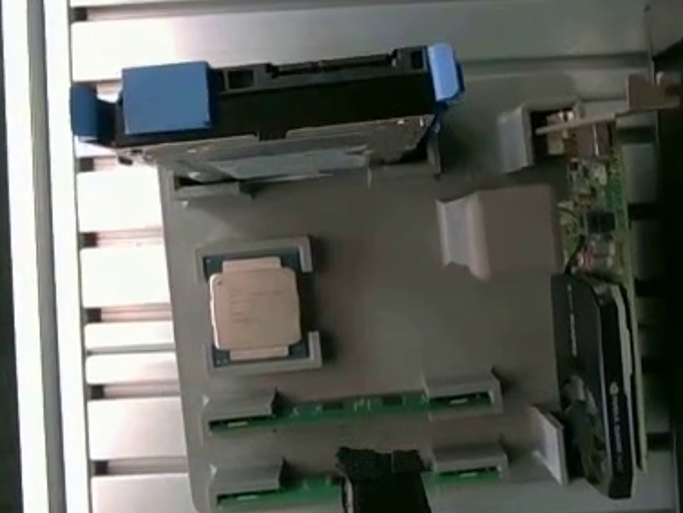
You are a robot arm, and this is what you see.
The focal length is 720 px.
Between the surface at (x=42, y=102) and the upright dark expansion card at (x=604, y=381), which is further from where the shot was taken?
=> The surface at (x=42, y=102).
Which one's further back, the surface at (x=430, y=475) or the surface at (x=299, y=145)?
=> The surface at (x=430, y=475).
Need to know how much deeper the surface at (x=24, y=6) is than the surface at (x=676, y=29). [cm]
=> About 5.0 cm.
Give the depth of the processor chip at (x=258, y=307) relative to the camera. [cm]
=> About 35.4 cm.
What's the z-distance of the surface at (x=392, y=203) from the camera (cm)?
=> About 36.6 cm.
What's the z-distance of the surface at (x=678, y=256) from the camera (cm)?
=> About 35.9 cm.
